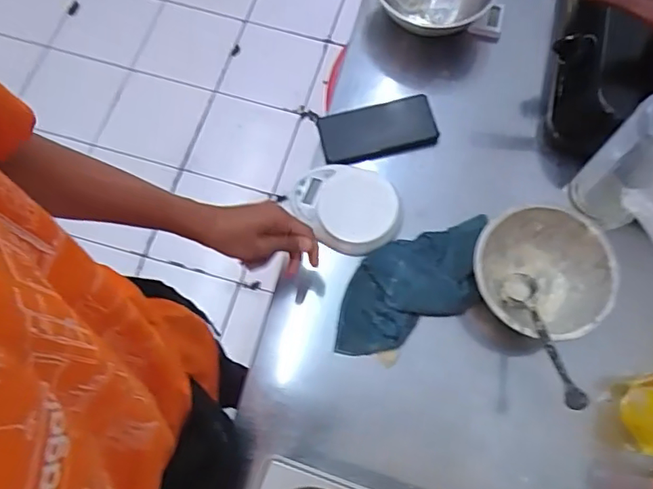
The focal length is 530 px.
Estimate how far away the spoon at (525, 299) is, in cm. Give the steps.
Edge pixels: (511, 274), (579, 410)
Actual size parallel to the image plane: about 17.9 cm
Apparent size = sqrt((579 - 511)^2 + (410 - 274)^2) = 152 px
Depth = focal length * actual size / apparent size = 530 * 17.9 / 152 = 62.4 cm
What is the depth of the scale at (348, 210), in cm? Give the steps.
Edge pixels: (282, 204), (400, 204)
Actual size parallel to the image plane: about 16.3 cm
Apparent size = 400 - 282 = 118 px
Depth = focal length * actual size / apparent size = 530 * 16.3 / 118 = 73.2 cm
